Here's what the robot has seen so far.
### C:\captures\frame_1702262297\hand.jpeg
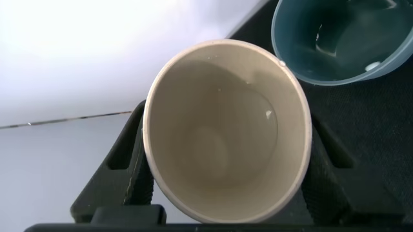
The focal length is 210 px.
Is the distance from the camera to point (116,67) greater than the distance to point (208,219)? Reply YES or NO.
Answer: YES.
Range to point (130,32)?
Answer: Approx. 0.236 metres.
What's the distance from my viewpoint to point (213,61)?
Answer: Approx. 0.099 metres.
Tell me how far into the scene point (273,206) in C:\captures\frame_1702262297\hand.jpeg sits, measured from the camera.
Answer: Approx. 0.077 metres.
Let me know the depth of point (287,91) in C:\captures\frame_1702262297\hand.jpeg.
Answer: Approx. 0.092 metres.
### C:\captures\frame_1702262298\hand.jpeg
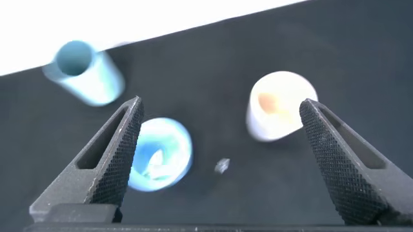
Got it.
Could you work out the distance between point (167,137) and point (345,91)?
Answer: Approx. 0.319 metres.
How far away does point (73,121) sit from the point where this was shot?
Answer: Approx. 0.377 metres.
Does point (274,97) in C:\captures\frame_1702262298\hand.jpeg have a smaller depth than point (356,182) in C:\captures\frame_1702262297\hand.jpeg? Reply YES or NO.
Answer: NO.
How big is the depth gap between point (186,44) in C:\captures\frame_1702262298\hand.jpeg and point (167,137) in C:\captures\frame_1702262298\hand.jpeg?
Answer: Approx. 0.152 metres.
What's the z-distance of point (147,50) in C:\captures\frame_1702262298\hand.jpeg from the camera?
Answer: Approx. 0.418 metres.
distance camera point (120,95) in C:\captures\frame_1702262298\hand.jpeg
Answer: Approx. 0.381 metres.
